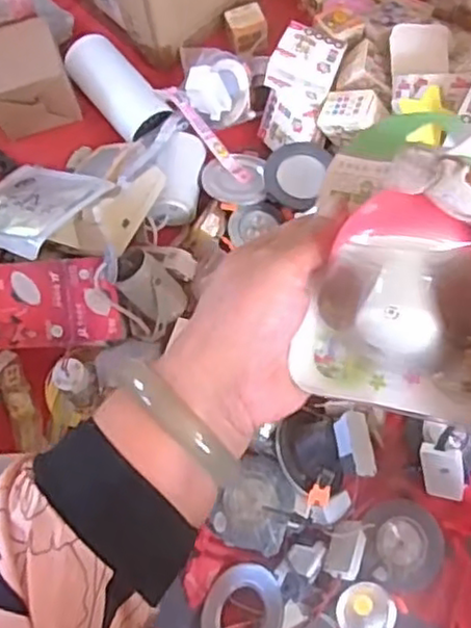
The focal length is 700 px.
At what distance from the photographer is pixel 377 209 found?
0.973ft

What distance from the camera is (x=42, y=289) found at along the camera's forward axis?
82.2 centimetres

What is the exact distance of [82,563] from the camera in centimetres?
29.0

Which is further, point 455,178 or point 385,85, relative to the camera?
point 385,85

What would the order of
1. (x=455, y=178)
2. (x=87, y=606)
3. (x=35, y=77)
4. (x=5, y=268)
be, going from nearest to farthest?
(x=455, y=178) → (x=87, y=606) → (x=5, y=268) → (x=35, y=77)

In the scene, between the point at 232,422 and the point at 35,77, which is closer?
the point at 232,422

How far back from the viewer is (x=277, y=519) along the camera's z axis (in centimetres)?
73.6

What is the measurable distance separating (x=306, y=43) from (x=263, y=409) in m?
0.677

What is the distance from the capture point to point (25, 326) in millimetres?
838

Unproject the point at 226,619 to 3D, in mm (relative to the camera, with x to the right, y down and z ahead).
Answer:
(-9, 324, 779)

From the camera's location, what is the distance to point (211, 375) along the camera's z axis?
30.7 cm

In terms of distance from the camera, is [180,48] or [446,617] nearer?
[446,617]

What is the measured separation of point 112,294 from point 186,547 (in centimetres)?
53.1

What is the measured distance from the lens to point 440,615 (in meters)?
0.753

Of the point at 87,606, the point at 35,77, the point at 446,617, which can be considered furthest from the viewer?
the point at 35,77

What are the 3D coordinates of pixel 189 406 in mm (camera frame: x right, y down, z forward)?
(-19, 39, 305)

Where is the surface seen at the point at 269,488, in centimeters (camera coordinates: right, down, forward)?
(3.7, 18.2, 75.5)

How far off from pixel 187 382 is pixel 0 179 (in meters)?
0.751

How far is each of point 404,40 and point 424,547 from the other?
1.985ft

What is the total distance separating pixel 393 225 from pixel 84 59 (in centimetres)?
79.5

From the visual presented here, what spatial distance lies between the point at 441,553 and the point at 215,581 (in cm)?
24.6

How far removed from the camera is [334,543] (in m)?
0.773

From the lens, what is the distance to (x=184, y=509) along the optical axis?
314 mm
